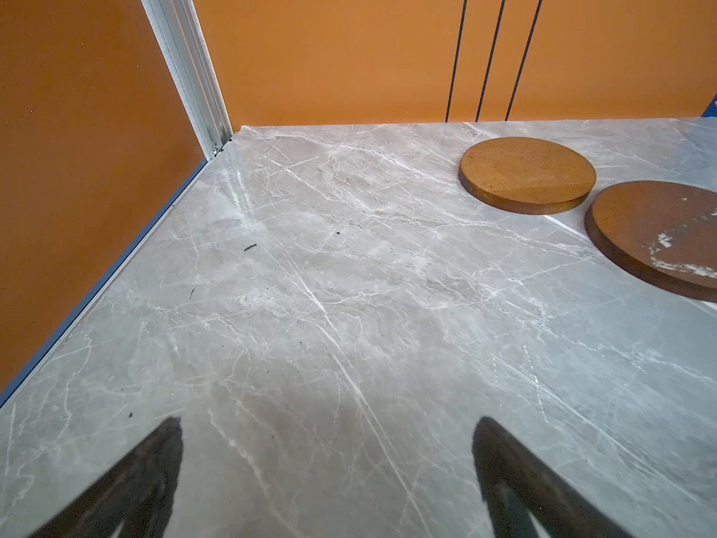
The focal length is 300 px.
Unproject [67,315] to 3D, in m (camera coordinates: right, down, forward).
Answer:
(-0.237, 0.036, 0.222)

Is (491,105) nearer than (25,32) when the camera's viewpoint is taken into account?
No

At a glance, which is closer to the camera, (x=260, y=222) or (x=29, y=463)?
(x=29, y=463)

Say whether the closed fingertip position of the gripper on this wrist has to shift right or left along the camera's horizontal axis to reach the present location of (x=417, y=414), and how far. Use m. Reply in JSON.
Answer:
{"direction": "right", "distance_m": 0.042}

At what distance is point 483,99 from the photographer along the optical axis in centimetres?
39.6

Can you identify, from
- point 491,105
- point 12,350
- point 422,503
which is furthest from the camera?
point 491,105

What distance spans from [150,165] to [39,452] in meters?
0.272

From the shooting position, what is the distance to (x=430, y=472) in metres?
0.152

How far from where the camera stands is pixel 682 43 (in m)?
0.343

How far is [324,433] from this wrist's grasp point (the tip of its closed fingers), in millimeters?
77

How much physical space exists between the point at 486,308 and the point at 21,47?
0.386 meters

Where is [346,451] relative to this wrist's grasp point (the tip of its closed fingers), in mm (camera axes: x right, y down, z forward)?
(4, 39, 63)

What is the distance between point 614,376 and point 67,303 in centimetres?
38.2

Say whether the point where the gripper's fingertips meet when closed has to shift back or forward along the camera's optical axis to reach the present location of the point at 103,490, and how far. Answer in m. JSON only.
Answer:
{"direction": "back", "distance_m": 0.033}

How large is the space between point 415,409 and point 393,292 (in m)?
0.077

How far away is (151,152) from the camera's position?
0.324 metres

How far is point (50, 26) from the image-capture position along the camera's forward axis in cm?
22.1

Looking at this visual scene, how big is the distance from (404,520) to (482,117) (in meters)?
0.423

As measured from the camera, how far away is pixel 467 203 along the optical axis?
0.284 metres

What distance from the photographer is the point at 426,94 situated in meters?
0.398

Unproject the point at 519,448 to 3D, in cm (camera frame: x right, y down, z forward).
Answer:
(4.0, 4.2, 8.2)

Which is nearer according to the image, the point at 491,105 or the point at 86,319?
the point at 86,319

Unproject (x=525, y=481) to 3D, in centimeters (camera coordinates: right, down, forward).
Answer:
(3.8, 4.6, 7.6)

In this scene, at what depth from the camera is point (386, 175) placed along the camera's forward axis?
0.321 m

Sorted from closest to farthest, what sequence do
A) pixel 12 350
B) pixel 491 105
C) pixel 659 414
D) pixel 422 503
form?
1. pixel 422 503
2. pixel 659 414
3. pixel 12 350
4. pixel 491 105

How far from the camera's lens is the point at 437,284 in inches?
8.89

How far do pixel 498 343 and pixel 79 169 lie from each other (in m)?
0.358
